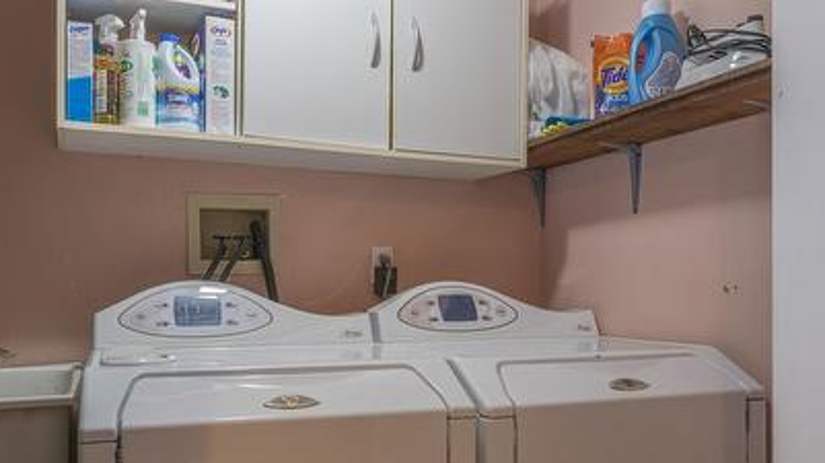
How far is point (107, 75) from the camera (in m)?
1.630
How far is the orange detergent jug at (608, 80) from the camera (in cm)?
188.9
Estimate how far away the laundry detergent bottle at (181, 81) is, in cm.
167.4
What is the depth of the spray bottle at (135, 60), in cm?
163.3
